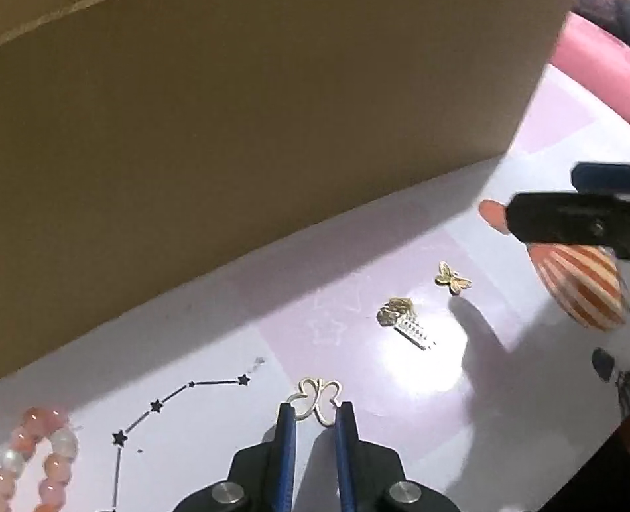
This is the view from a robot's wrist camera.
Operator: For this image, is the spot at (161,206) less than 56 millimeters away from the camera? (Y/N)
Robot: N
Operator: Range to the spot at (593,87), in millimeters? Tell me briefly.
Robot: From the lens, the spot at (593,87) is about 282 millimeters away.
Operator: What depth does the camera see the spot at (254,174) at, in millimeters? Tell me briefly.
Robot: The distance from the camera to the spot at (254,174) is 130 millimeters.
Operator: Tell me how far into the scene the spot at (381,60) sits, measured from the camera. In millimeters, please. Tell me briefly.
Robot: Relative to the camera, the spot at (381,60) sits at a depth of 119 millimeters.
